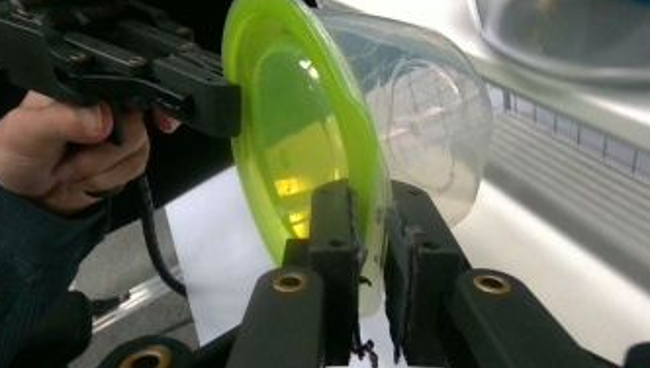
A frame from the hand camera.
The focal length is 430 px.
In this photo, of the point at (529, 208) and the point at (92, 351), the one closer to the camera is the point at (529, 208).
In this photo, of the point at (71, 181) and the point at (631, 159), the one closer to the camera is the point at (71, 181).
In this photo, of the point at (641, 204) and the point at (12, 55), the one closer to the camera is the point at (12, 55).
